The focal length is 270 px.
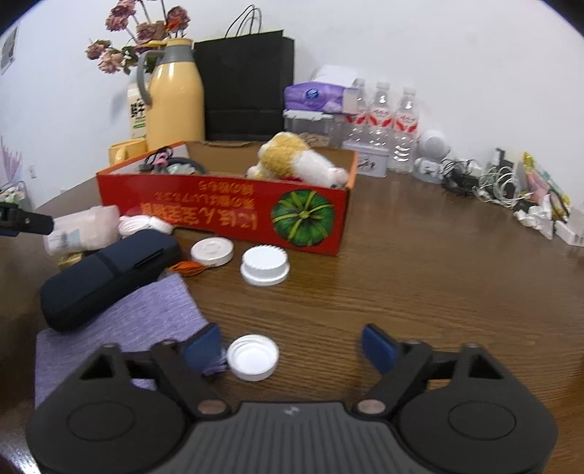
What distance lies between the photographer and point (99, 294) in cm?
16.5

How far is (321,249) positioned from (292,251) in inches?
1.12

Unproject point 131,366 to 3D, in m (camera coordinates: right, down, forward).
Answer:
(-0.055, 0.035, 0.076)

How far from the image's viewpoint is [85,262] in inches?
7.32

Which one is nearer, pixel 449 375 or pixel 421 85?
pixel 449 375

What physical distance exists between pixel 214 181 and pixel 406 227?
24.8cm

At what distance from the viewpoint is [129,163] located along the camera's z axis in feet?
1.104

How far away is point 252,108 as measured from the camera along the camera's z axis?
1.818 feet

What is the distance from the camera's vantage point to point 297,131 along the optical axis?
549 mm

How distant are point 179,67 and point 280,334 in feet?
1.870

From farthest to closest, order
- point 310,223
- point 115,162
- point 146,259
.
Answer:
point 115,162, point 310,223, point 146,259

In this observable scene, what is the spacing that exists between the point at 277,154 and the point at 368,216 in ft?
0.490

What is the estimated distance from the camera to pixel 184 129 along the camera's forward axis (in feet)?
1.623

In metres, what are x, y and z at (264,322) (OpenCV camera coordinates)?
(-0.020, 0.042, 0.190)

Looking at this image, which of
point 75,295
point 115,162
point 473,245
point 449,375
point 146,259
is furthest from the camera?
point 115,162

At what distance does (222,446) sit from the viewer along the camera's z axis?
4.2 cm

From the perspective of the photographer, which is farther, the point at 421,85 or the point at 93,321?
the point at 421,85

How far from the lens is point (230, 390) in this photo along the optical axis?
0.467 ft

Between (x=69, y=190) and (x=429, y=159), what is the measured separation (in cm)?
87.9

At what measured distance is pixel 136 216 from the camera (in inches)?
11.49

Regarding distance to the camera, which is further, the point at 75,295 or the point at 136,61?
the point at 136,61

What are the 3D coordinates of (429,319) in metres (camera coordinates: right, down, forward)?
(0.111, 0.046, 0.197)

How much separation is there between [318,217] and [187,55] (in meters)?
0.513
